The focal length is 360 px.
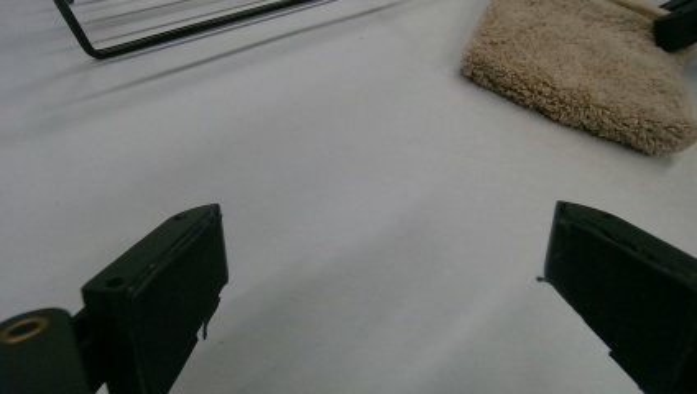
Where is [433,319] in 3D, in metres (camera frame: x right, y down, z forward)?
(0.031, 0.045, 0.131)

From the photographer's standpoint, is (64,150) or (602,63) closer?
(64,150)

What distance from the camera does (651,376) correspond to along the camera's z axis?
0.07 m

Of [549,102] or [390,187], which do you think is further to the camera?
[549,102]

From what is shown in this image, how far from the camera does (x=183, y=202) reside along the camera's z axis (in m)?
0.14

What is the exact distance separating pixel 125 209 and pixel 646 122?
0.836ft

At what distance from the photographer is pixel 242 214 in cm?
14.4

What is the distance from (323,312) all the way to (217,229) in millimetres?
56

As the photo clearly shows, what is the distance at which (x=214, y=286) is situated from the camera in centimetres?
8.7

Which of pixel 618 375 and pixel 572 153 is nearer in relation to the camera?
pixel 618 375

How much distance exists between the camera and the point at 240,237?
0.14m

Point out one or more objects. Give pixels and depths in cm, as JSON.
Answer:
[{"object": "towel", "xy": [582, 69], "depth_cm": 20.5}]

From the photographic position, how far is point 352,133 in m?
0.17

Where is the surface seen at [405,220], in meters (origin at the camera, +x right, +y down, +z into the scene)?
(0.024, 0.010, 0.152)

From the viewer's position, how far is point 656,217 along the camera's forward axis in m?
0.17

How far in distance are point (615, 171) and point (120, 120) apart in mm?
245

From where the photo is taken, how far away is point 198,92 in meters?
0.18

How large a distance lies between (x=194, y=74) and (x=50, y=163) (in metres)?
0.08
